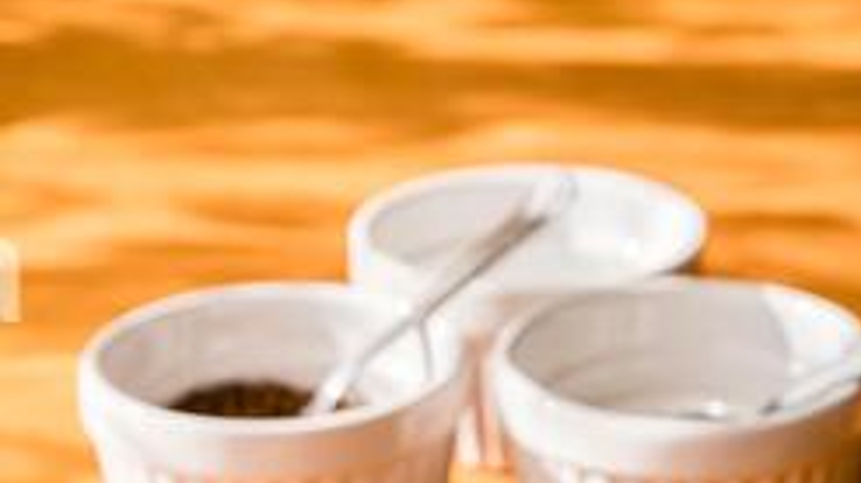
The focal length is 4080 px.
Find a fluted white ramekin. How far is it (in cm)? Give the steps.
Position in the image: (267, 470)
Endpoints: (99, 463), (456, 418)
Span in pixels = √((456 - 99)² + (463 - 418)²) = 360 px
True span ≈ 9.0 cm
Depth = focal length × true span / span in pixels = 4080 × 9.0 / 360 = 102.0 cm
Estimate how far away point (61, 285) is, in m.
1.225
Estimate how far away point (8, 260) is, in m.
1.236
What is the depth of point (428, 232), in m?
1.157
